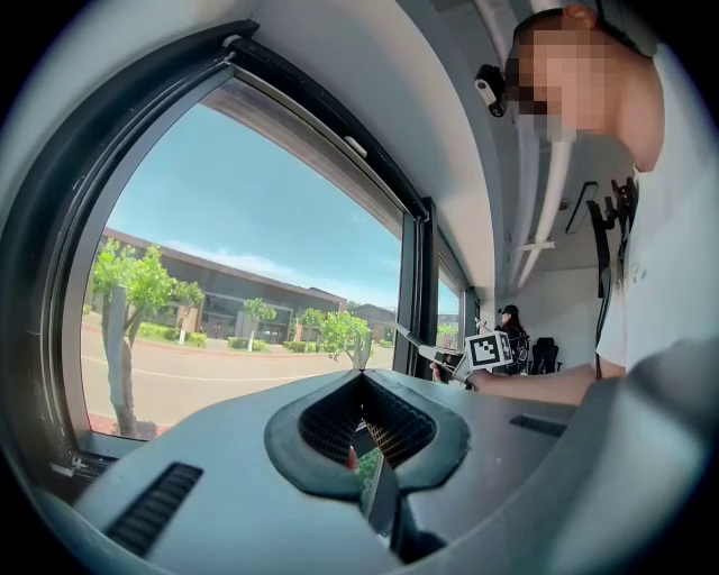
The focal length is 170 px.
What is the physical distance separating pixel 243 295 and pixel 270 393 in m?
0.302

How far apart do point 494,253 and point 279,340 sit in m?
1.441

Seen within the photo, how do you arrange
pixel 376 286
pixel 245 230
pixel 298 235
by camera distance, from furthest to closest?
pixel 376 286
pixel 298 235
pixel 245 230

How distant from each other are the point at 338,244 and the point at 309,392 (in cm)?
43.6

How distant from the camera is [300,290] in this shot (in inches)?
15.36

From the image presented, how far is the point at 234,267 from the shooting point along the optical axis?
0.289 meters

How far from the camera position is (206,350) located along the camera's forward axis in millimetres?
244

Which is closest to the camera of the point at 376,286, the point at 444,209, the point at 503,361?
the point at 503,361

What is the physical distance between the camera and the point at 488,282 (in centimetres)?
169.7

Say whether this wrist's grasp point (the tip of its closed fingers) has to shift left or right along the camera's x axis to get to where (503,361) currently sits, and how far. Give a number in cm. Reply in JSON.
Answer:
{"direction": "right", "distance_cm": 24.8}

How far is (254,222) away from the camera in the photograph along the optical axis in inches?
12.41

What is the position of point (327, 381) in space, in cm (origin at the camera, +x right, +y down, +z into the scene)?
(-1.9, 5.5, 8.9)

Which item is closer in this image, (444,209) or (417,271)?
(417,271)

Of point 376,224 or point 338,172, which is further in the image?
point 376,224

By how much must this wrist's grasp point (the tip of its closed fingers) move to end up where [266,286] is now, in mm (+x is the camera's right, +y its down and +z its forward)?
(-207, -52, 225)

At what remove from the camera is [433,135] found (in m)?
0.425

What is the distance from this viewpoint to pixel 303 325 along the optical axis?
0.391 m

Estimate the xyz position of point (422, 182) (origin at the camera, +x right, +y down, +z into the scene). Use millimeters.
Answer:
(269, -447, 640)

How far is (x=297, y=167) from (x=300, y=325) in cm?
40.7

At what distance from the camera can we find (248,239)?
0.309 meters

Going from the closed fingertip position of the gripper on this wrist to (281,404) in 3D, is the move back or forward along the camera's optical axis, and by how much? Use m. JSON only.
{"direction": "back", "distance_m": 0.048}

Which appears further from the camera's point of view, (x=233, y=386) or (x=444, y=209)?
(x=444, y=209)

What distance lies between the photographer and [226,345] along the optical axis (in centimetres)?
27.1

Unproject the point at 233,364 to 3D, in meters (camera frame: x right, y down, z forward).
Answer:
(-0.253, 0.156, 0.274)

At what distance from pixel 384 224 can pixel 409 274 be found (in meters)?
0.218

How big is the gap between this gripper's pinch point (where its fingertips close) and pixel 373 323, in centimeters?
45.2

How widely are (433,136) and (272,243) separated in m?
0.598
